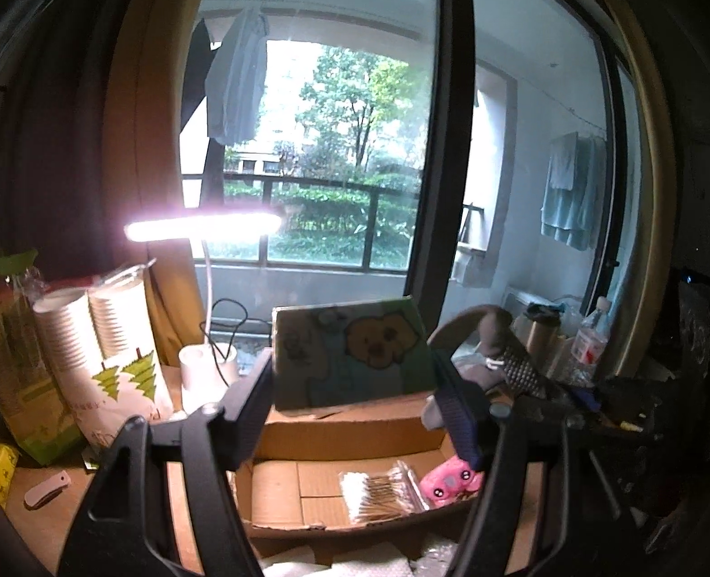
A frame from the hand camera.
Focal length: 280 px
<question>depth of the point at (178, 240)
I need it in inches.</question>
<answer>12.5 inches</answer>
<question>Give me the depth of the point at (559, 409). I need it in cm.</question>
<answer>12.3 centimeters</answer>
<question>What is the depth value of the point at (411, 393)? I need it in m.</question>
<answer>0.098 meters</answer>
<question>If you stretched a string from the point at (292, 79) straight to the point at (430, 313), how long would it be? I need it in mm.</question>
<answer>585 millimeters</answer>
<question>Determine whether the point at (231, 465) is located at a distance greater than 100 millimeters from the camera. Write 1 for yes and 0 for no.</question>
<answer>0</answer>
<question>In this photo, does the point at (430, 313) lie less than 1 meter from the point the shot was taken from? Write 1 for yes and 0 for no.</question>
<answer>1</answer>
